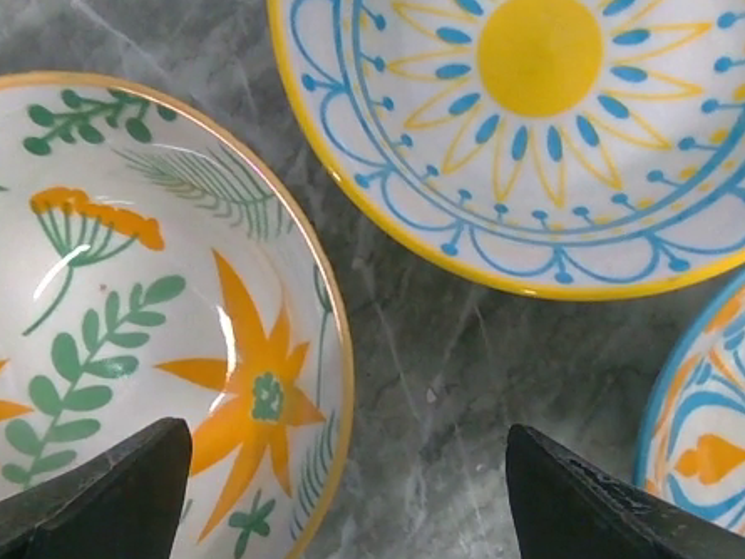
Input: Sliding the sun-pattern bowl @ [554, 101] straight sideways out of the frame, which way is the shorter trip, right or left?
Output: Right
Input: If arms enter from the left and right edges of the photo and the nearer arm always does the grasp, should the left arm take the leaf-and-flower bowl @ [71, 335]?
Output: Yes
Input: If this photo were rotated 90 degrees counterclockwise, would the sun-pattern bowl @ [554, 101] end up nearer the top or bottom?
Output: Top
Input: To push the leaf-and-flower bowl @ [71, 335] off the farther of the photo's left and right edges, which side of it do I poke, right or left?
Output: Left
